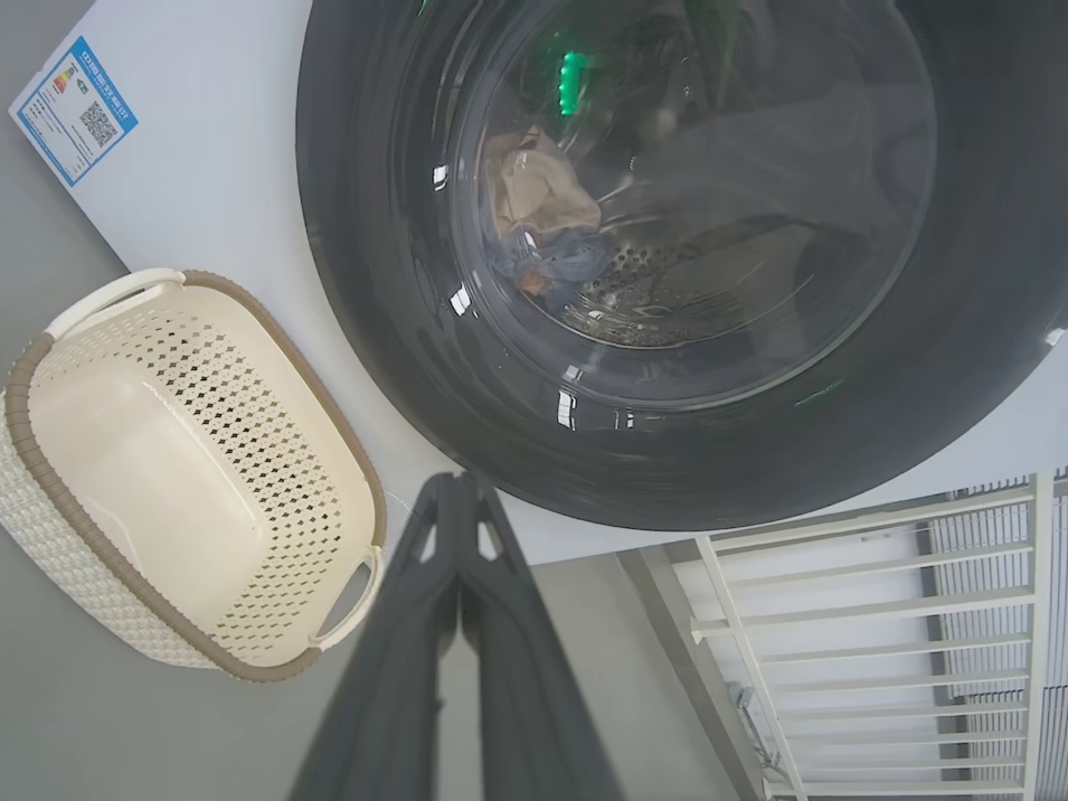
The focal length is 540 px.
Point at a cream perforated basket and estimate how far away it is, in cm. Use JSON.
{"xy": [172, 471], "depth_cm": 48.5}
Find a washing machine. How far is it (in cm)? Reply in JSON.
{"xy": [714, 264], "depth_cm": 37.2}
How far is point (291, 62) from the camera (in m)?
0.345
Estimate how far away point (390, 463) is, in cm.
51.7
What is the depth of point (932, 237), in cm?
29.6
